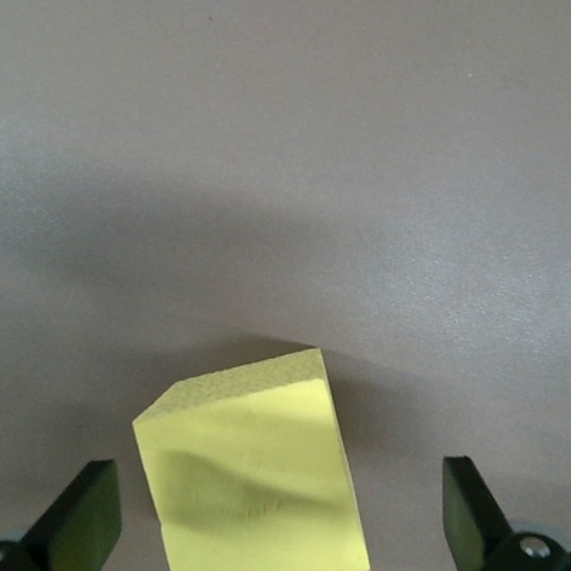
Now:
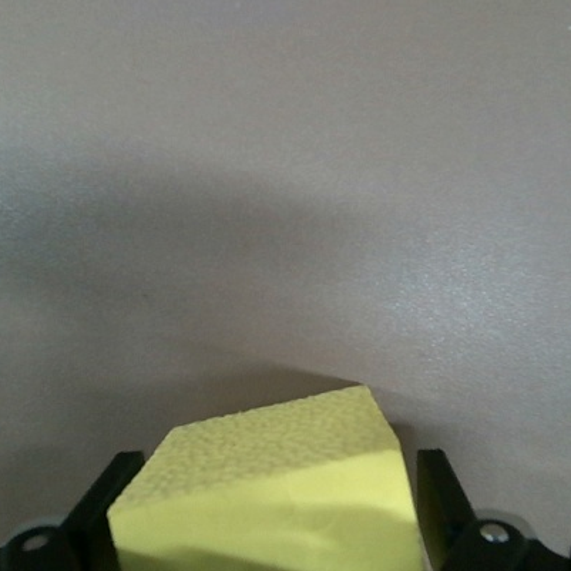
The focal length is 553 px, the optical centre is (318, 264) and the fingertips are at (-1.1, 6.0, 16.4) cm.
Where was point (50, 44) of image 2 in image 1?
[78, 97]
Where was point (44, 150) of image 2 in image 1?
[76, 177]
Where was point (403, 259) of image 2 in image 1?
[346, 253]
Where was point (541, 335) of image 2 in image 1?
[453, 308]
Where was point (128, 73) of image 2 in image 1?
[137, 117]
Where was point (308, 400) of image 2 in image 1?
[275, 359]
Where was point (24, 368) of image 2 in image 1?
[65, 339]
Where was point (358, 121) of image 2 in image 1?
[310, 150]
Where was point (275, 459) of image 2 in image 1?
[243, 389]
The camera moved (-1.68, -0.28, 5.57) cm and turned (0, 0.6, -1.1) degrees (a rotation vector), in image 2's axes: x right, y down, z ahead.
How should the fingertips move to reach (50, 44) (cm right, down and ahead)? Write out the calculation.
Same point in image 1: (78, 97)
Lens distortion: small
Without the rotation = (78, 97) rotated by (0, -0.6, 1.1) degrees = (74, 92)
Shift in y = 92 - 44 = 48 px
Pixels from centre = 92 - 264 = -172 px
Depth = (focal length * move down - pixels from centre * move ahead) / shift = (553 * (-0.28) - (-172) * 5.57) / 48 = (-154.84 - (-958.04)) / 48 = 803.2 / 48 = 16.7 cm
Right of the camera = (x - centre x) * depth / focal length = (50 - 318) * 16.7 / 553 = -8.1 cm
Down from the camera = (y - centre y) * depth / focal length = (44 - 264) * 16.7 / 553 = -6.6 cm
Offset = (right, down, depth) - fingertips = (-8.1, -6.6, 16.7) - (-1.1, 6.0, 16.4) = (-7.0, -12.6, 0.3) cm
Between the fingers? no
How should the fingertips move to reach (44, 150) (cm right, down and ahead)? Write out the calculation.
Same point in image 1: (76, 177)
Lens distortion: small
Without the rotation = (76, 177) rotated by (0, -0.6, 1.1) degrees = (71, 172)
Shift in x = 71 - 44 = 27 px
Pixels from centre = 71 - 318 = -247 px
Depth = (focal length * move right - pixels from centre * move ahead) / shift = (553 * (-1.68) - (-247) * 5.57) / 27 = (-929.04 - (-1375.79)) / 27 = 446.75 / 27 = 16.5 cm
Right of the camera = (x - centre x) * depth / focal length = (44 - 318) * 16.5 / 553 = -8.2 cm
Down from the camera = (y - centre y) * depth / focal length = (150 - 264) * 16.5 / 553 = -3.4 cm
Offset = (right, down, depth) - fingertips = (-8.2, -3.4, 16.5) - (-1.1, 6.0, 16.4) = (-7.1, -9.4, 0.1) cm
Between the fingers? no
